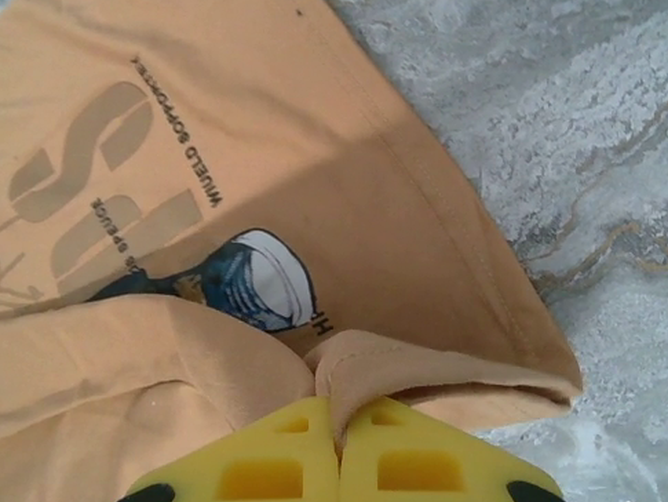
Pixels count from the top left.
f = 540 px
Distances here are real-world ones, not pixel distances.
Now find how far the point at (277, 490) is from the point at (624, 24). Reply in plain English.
That's roughly 19.6cm.
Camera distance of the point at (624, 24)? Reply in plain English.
About 18.8cm from the camera.
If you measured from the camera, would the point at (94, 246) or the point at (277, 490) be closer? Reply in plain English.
The closer one is the point at (277, 490).
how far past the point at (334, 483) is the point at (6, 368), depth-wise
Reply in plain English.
About 22.7cm further away.
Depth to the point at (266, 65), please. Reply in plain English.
23.7cm from the camera.
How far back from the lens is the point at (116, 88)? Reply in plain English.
The point at (116, 88) sits about 26.7cm away.
